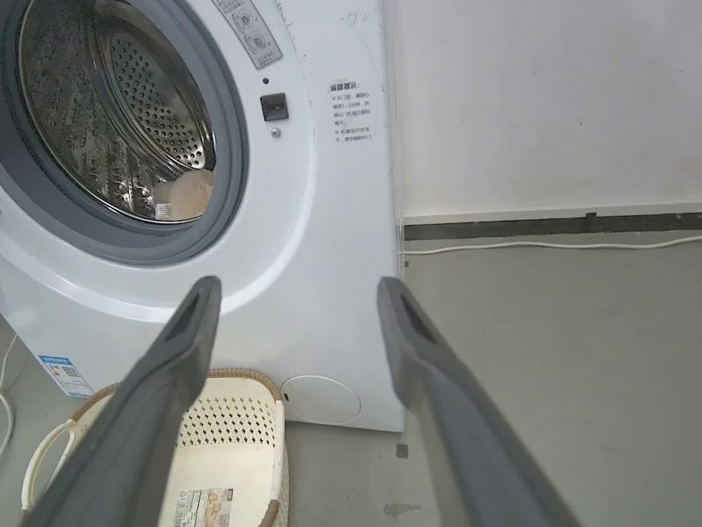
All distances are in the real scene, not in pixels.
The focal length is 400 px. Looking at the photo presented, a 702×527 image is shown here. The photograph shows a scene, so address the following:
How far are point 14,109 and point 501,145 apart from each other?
84.2cm

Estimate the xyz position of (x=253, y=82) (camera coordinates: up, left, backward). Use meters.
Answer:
(0.154, 0.083, -0.326)

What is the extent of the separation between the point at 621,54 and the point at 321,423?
80.4 cm

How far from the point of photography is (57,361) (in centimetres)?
59.0

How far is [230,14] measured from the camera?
0.297m

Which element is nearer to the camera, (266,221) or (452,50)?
(266,221)

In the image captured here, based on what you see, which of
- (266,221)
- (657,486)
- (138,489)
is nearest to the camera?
(138,489)

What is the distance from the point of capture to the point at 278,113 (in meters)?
0.338

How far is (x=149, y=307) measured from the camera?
50.2 cm

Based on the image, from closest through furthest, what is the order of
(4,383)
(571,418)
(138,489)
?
(138,489) < (571,418) < (4,383)

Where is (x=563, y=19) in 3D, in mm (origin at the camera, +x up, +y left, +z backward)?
(416, -359, -720)

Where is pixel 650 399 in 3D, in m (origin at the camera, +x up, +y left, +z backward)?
(-0.194, -0.426, -0.619)

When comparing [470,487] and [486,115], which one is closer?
[470,487]

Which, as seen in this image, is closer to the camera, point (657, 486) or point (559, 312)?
point (657, 486)

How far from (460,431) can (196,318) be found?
0.059 meters

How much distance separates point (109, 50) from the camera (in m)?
0.551

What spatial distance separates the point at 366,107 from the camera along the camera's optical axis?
312mm

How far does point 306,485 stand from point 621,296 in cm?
65.0

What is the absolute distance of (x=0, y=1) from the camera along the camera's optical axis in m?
0.312

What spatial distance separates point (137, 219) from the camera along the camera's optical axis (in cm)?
52.9

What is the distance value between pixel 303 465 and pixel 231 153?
451 mm

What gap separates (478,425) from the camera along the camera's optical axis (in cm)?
7.2

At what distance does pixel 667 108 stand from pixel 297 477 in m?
0.903
